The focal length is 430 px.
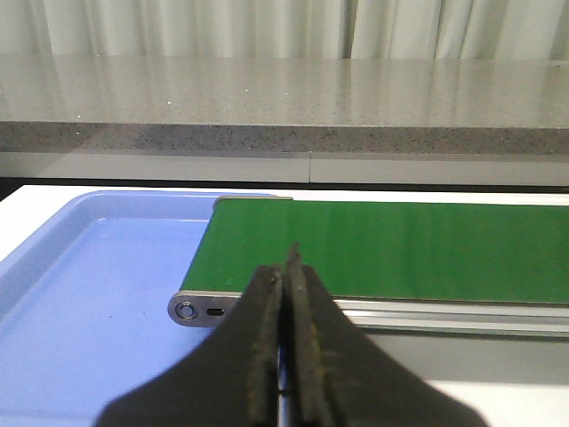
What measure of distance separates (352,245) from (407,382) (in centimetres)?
29.7

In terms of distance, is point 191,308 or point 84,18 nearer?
point 191,308

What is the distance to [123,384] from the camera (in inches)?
12.37

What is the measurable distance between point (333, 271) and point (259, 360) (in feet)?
0.856

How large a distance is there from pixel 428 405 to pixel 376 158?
0.560m

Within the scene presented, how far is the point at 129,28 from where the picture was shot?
3.737 feet

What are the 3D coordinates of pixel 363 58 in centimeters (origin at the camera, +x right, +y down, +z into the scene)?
(20.3, -35.2, 113.8)

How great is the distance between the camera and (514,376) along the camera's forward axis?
1.066ft

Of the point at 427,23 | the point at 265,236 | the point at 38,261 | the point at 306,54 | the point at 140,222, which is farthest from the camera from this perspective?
the point at 306,54

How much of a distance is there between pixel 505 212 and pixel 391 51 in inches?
32.33

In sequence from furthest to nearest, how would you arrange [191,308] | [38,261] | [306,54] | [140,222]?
1. [306,54]
2. [140,222]
3. [38,261]
4. [191,308]

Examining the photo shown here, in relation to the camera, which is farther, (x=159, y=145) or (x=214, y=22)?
(x=214, y=22)

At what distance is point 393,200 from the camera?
0.594m

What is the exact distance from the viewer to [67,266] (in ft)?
1.462

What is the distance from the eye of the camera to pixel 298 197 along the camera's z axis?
0.598 m

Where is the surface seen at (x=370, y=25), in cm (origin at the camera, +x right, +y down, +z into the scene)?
(21.5, -42.6, 111.0)

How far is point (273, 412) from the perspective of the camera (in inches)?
2.82

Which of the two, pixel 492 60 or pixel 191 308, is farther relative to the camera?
pixel 492 60

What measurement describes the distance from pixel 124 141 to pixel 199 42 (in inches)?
25.33

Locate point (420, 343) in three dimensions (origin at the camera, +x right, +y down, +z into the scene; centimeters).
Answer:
(10.5, 11.7, 34.3)

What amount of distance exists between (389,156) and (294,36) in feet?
2.135

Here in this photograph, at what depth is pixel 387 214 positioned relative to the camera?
410 mm

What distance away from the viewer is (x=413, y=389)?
0.065 meters
